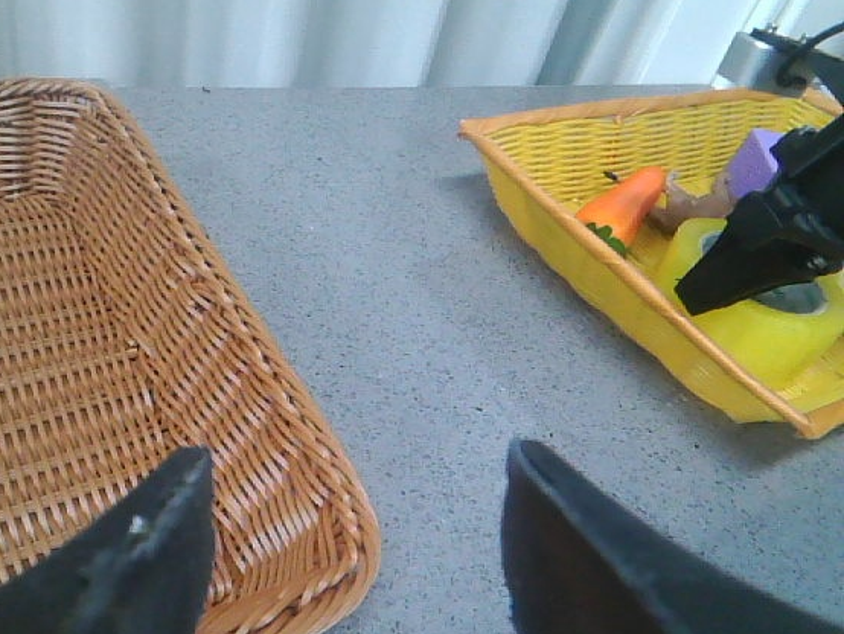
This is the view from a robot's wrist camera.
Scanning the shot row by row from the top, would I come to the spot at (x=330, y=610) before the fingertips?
No.
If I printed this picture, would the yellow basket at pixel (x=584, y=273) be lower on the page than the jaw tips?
No.
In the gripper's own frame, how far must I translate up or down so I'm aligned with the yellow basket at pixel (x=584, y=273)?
In the gripper's own frame, the vertical correction needed to align with the yellow basket at pixel (x=584, y=273) is 59 millimetres down.
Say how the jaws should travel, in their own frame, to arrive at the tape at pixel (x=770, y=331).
The TCP reaches the tape at pixel (x=770, y=331) after a tool-frame translation of 230 millimetres to the right, 80 millimetres down and 285 millimetres forward.
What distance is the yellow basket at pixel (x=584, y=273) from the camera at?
Its depth is about 446 millimetres.
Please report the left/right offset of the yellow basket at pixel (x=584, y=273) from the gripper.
Estimate: 139 millimetres to the right.
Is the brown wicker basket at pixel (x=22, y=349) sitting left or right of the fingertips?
It's left for the brown wicker basket at pixel (x=22, y=349).
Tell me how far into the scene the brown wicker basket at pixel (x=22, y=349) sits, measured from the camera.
The brown wicker basket at pixel (x=22, y=349) sits about 339 millimetres away.
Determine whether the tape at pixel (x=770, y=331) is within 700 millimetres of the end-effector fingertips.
yes
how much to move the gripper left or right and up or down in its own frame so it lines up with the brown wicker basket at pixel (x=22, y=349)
To line the gripper up with the brown wicker basket at pixel (x=22, y=349) in its own frame, it should move 147 millimetres to the left and 60 millimetres down.
